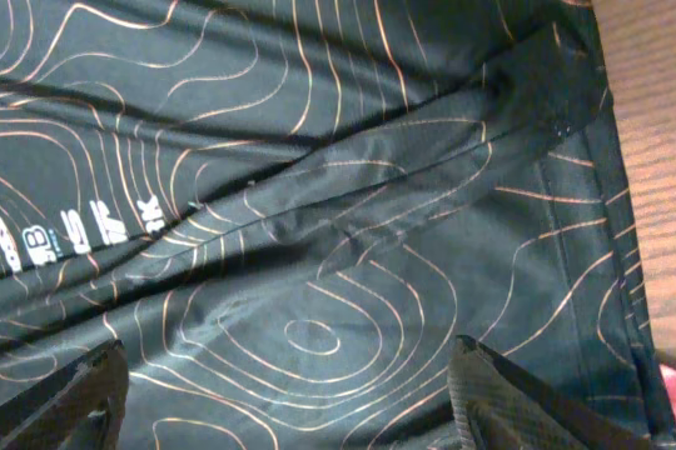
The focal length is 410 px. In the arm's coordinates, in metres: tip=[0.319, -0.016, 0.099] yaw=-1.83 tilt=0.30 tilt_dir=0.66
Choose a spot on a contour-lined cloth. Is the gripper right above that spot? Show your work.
Contour-lined cloth: at (313, 250)
Going straight down, the gripper lands at: (339, 241)
Offset right in the picture ≈ -0.013 m
Offset up in the picture ≈ -0.006 m
Picture right, in the arm's axes = (cos(yaw), sin(yaw)) = (cos(-1.83), sin(-1.83)) = (-0.256, -0.967)
Picture up, in the arm's axes = (-sin(yaw), cos(yaw)) = (0.967, -0.256)
Move = offset right * picture right + offset up * picture up = -0.013 * (-0.256, -0.967) + (-0.006) * (0.967, -0.256) = (-0.002, 0.014) m
New position = tip + move = (0.319, -0.016) + (-0.002, 0.014) = (0.317, -0.002) m
Length of the move = sqrt((-0.002)^2 + 0.014^2) = 0.014 m
Lined up (within 0.02 m)? 0.014 < 0.02, so yes
